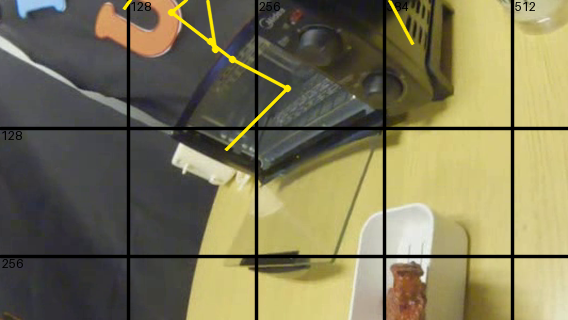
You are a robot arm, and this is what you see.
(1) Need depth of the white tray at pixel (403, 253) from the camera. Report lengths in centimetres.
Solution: 24.8
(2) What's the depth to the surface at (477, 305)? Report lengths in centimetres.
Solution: 18.0
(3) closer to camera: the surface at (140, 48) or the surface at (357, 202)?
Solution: surface at (357, 202)
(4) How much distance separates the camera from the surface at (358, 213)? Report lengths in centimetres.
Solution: 34.7
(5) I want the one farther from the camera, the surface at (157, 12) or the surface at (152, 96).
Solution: surface at (152, 96)
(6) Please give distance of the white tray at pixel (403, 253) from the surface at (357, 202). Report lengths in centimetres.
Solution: 11.5
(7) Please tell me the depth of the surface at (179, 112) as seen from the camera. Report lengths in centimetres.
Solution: 120.0
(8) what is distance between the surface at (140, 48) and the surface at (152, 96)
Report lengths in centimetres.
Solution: 25.0
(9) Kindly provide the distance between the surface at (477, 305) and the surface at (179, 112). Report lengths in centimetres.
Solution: 118.1
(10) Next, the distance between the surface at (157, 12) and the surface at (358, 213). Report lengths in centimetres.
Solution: 80.8
